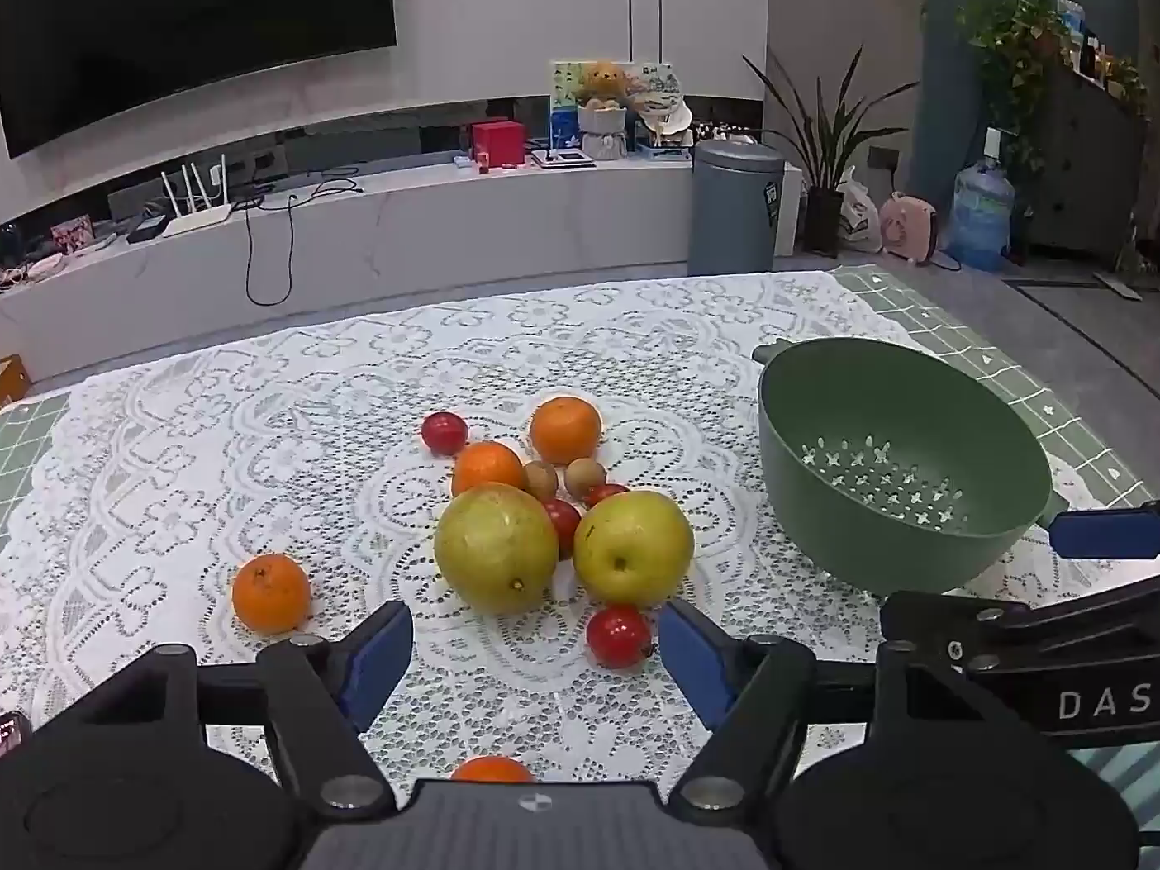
Horizontally speaking, is the orange at column 482, row 463 between the colander at column 905, row 475 and the left edge of the image?
Answer:
yes
Which of the colander at column 905, row 475 or the orange at column 482, row 463 does not have the other one to its right, from the camera's view?
Answer:
the colander
